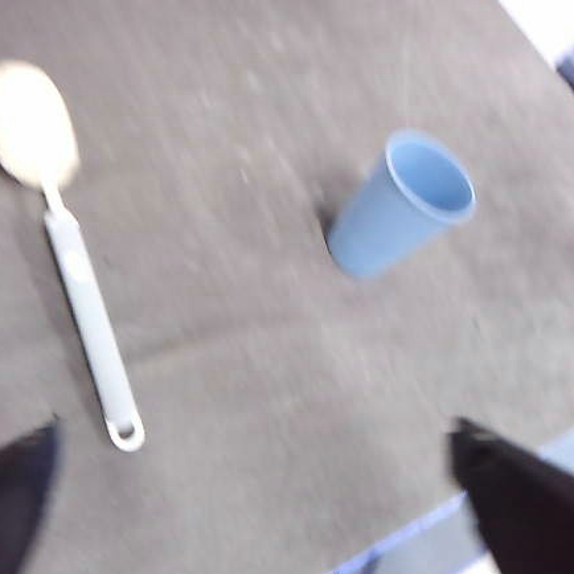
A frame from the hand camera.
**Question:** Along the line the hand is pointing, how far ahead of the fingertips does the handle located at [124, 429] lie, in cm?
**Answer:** Close to 20.2 cm.

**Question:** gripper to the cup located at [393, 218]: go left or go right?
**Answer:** Going by the photo, right.

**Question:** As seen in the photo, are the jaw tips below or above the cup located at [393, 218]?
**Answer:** In the photo, the jaw tips are below the cup located at [393, 218].

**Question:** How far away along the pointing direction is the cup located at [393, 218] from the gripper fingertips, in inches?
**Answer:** Roughly 13.1 in.

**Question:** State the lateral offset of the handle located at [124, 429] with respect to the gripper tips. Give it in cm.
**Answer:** Roughly 8.0 cm left.

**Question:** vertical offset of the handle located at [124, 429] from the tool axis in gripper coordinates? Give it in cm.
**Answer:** Go 11.8 cm down.

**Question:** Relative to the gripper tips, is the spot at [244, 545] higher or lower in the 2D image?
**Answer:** In the 2D image, the spot at [244, 545] appears lower than the gripper tips.

